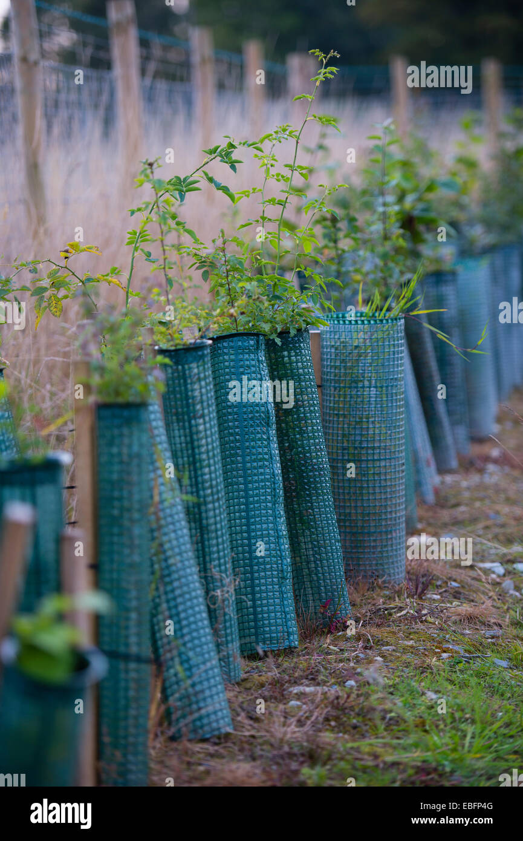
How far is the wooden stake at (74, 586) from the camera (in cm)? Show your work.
Edges: (76, 528), (83, 642)
Actual span ≈ 24.2 cm
Span in the image = √((83 − 76)² + (642 − 528)²) = 114 px
Focal length ≈ 1550 px
Distance = focal length × actual span ÷ span in the image = 1550 × 24.2 ÷ 114 = 329.0 cm
